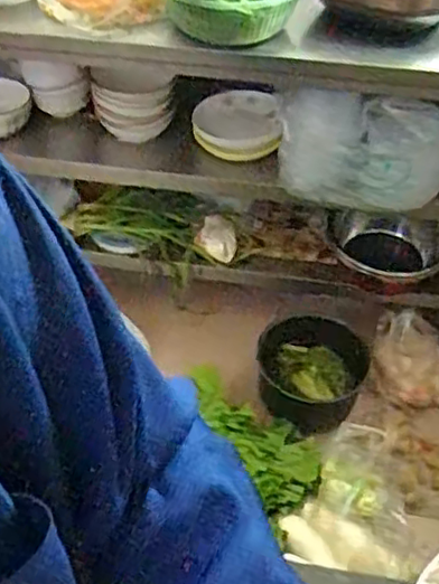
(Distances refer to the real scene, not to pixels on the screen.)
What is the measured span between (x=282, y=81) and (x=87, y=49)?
35.8 cm

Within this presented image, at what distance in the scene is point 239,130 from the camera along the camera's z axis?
4.991 ft

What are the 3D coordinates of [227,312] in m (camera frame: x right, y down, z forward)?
(0.021, 0.051, 1.764)

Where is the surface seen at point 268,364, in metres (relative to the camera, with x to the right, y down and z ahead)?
(0.117, 0.172, 1.703)

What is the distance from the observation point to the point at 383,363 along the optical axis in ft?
5.442

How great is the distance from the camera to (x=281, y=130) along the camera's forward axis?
1.458 m

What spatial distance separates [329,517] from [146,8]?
3.324 ft

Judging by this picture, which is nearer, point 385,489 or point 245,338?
point 385,489

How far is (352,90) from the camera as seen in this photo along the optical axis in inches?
49.36

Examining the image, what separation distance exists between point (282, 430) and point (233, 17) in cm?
90.8

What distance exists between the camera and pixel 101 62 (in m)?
1.291

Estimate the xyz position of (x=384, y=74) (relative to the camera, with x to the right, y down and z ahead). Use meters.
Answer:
(0.285, -0.375, 1.201)

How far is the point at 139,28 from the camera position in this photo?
3.875 ft

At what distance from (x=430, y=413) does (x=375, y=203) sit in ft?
1.813

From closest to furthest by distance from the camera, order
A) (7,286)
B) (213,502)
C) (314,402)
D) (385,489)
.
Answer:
(7,286) < (213,502) < (385,489) < (314,402)

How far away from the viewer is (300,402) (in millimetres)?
1640

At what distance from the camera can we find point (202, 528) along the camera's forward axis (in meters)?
0.387

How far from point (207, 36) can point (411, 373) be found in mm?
943

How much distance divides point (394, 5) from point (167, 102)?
20.96 inches

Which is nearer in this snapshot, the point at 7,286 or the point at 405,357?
the point at 7,286

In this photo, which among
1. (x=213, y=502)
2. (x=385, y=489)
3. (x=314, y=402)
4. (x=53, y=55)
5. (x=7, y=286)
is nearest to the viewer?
(x=7, y=286)

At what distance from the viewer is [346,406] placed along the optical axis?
63.58 inches

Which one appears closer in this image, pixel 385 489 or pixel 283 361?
pixel 385 489
